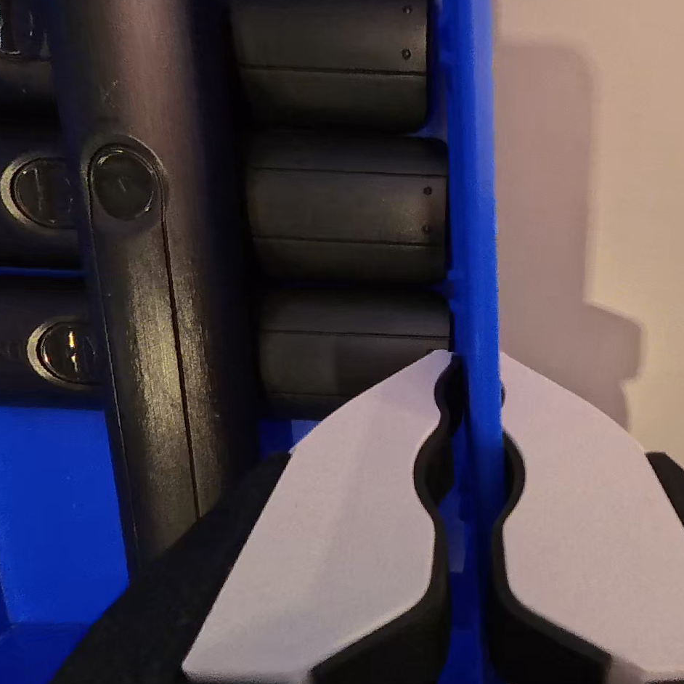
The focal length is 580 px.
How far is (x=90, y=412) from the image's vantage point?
0.230m

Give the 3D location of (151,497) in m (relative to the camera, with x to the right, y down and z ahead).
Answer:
(-0.049, 0.043, 0.171)

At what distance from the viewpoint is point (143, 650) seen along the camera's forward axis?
0.071 metres

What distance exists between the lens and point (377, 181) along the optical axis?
0.167 meters

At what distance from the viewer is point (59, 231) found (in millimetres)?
192

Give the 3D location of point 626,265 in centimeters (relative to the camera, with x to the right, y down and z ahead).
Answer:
(9.2, -2.5, 17.6)

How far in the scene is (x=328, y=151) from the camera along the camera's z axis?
0.567ft

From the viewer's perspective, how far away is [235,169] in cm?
16.9

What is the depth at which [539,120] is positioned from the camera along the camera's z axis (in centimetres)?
17.9

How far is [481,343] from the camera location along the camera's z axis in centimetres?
10.1

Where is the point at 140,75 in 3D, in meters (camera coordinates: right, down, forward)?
(-0.043, -0.061, 0.156)

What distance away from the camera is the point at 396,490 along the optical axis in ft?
0.287
